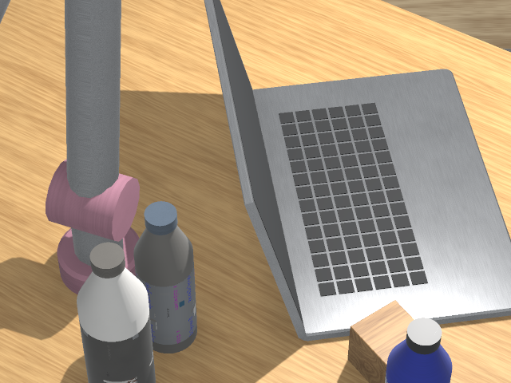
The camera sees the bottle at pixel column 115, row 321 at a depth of 1.31 m.
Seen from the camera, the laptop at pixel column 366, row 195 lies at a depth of 1.59 m.
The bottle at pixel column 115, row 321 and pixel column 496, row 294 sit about 0.42 m from each other.
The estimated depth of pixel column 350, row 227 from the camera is 1.56 m.
